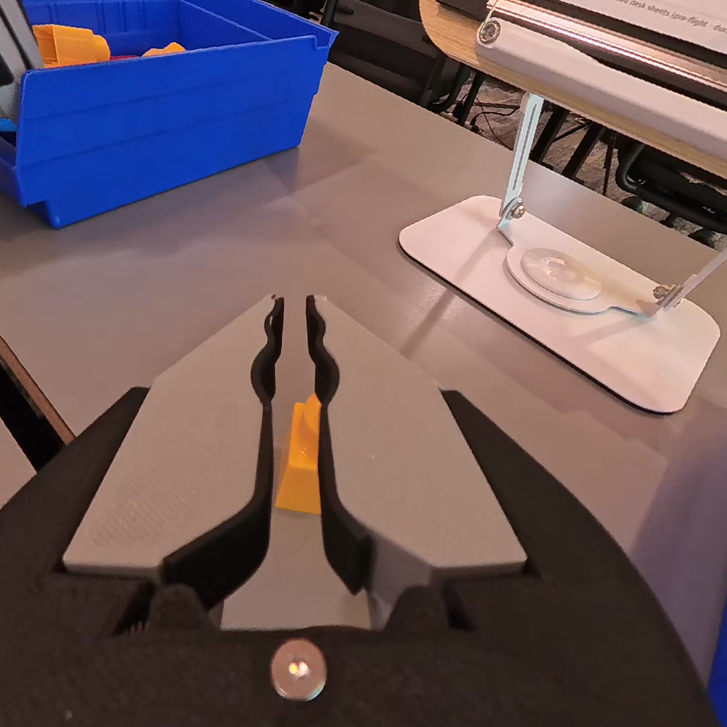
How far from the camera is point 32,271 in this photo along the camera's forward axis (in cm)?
25.7

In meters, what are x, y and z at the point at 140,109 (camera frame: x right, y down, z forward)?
(-0.146, -0.164, 0.279)

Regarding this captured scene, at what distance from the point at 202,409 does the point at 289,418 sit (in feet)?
0.518

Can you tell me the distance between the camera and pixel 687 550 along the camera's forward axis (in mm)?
261

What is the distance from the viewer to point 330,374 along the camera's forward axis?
0.102m

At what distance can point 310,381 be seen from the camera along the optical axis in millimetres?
263

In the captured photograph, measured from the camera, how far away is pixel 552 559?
7.0 cm

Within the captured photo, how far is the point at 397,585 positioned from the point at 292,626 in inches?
5.27

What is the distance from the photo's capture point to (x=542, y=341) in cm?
34.1

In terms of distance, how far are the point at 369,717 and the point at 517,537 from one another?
34 millimetres

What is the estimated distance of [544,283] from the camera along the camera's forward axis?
381 mm

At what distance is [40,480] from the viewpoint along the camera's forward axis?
6.9cm

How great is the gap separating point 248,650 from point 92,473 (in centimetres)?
4.0

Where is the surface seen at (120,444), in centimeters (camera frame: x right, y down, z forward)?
(-4.3, 1.4, 7.7)

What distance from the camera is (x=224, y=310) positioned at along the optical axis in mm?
281

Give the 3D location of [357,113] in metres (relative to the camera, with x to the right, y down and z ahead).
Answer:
(-0.014, -0.303, 0.564)
